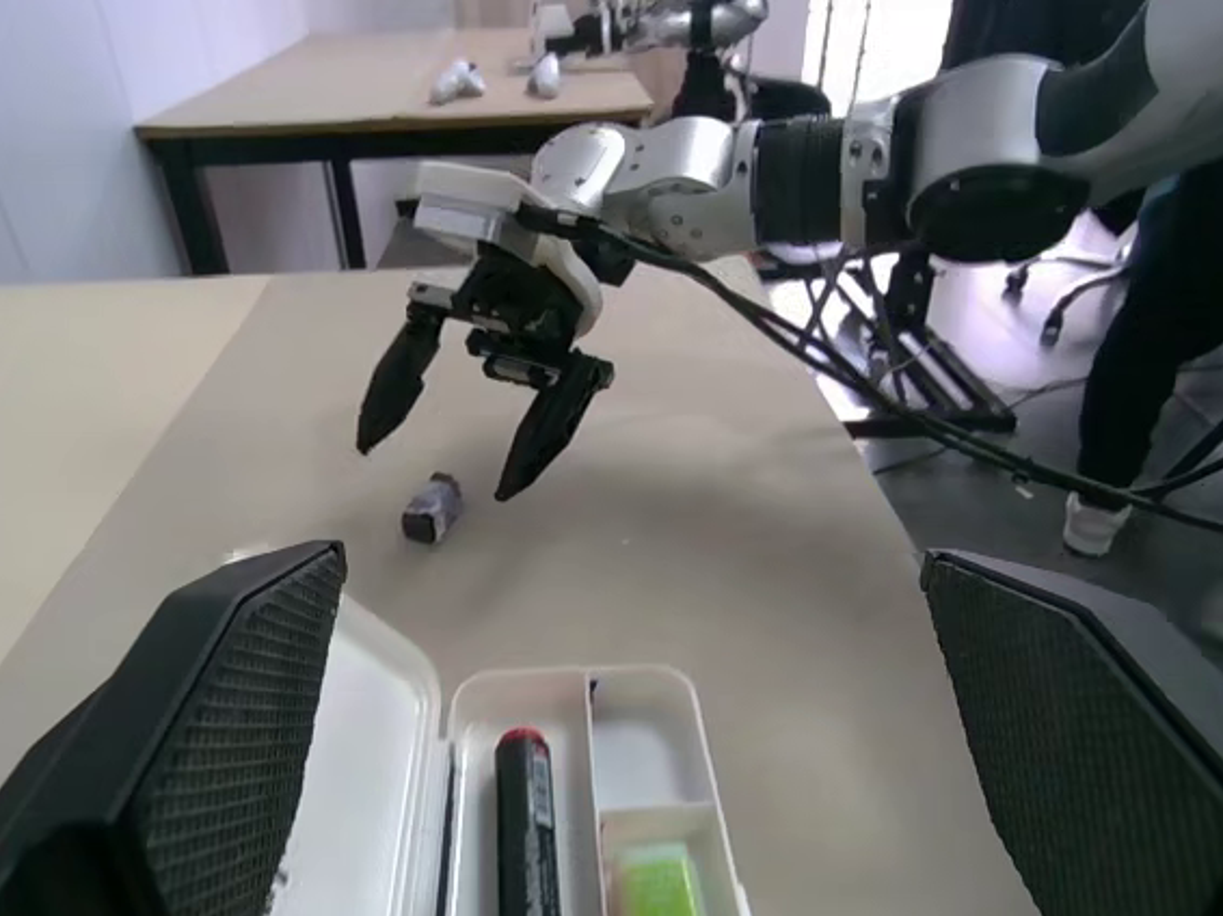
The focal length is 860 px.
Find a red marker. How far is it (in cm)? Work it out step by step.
Pixel: (528, 876)
Endpoints: (499, 883), (556, 882)
Apparent size = √((556 - 499)² + (883 - 882)²) = 57 px
Real size ≈ 1.6 cm
Depth = focal length × real size / apparent size = 860 × 1.6 / 57 = 24.1 cm
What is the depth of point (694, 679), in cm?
32.4
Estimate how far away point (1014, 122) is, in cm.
32.1
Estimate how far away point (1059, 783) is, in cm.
7.5
